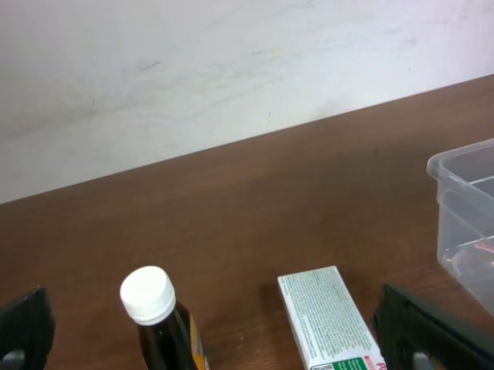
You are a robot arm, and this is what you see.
The straight-line distance between the gripper tips and the white cap is 8.8 cm.
Distance from the fingertips to the bottle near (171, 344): 10.9 cm.
The lateral and vertical move bringing the gripper in line with the white-and-green cardboard box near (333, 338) is 8.2 cm to the right and 12.6 cm down.
